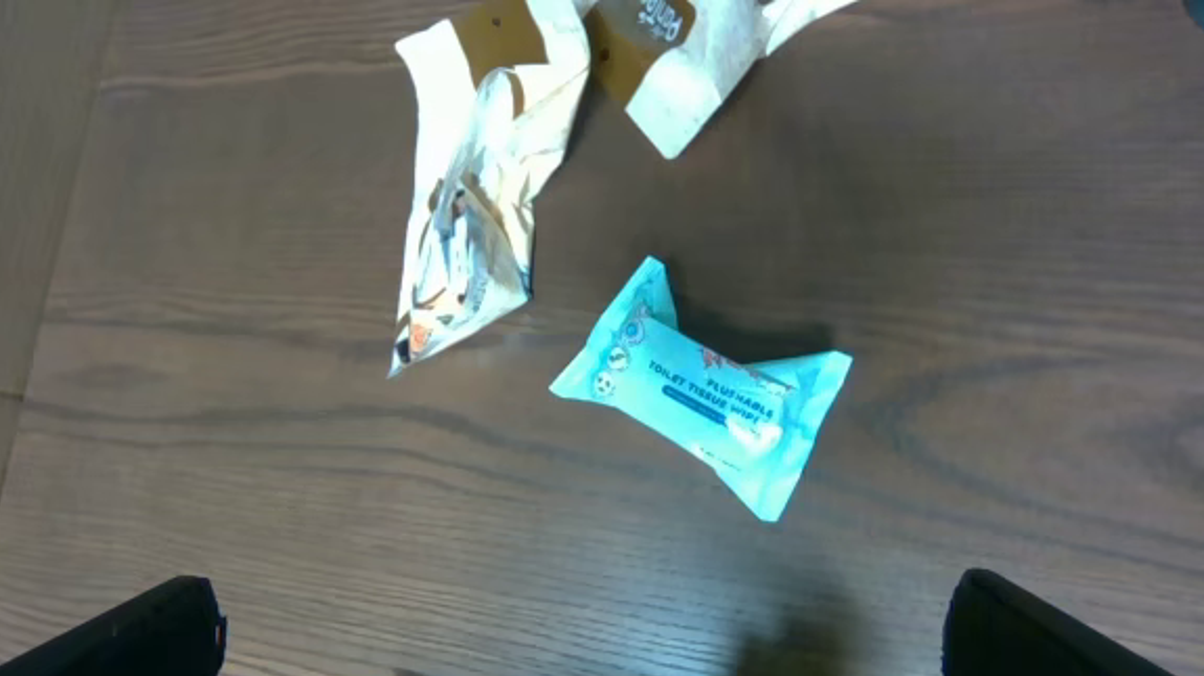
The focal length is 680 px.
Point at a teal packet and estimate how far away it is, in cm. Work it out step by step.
Location: (738, 411)
Edges: (603, 315), (812, 442)
Apparent span = sqrt((812 - 603)^2 + (442 - 315)^2) = 245 px
Physical span ≈ 11.6 cm
Distance from the camera = focal length * physical span / apparent span = 680 * 11.6 / 245 = 32.2 cm
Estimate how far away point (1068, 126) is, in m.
0.327
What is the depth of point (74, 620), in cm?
46.0
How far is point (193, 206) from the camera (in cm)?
49.2
